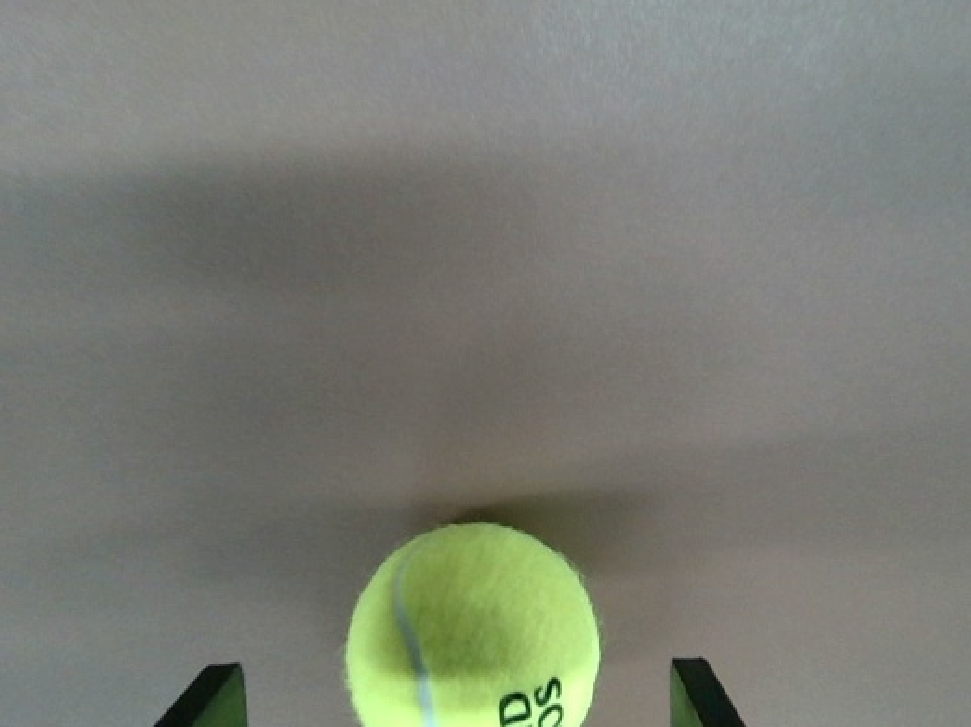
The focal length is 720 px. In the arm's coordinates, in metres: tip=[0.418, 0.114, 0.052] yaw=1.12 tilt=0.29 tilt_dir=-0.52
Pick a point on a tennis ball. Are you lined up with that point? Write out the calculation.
Tennis ball: pixel (471, 649)
Going straight down, the gripper lands at: (459, 674)
Gap right in the image ≈ 0.003 m
Gap up in the image ≈ 0.008 m
Image right, in the arm's axes = (cos(yaw), sin(yaw)) = (cos(1.12), sin(1.12)) = (0.436, 0.900)
Image up, in the arm's axes = (-sin(yaw), cos(yaw)) = (-0.900, 0.436)
Move = gap right · image right + gap up · image up = 0.003 · (0.436, 0.900) + 0.008 · (-0.900, 0.436) = (-0.006, 0.006) m
Goal = tip + move = (0.418, 0.114) + (-0.006, 0.006) = (0.412, 0.120) m
Distance to move = √((-0.006)² + 0.006²) = 0.008 m
Lined up (within 0.02 m)? 0.008 < 0.02, so yes
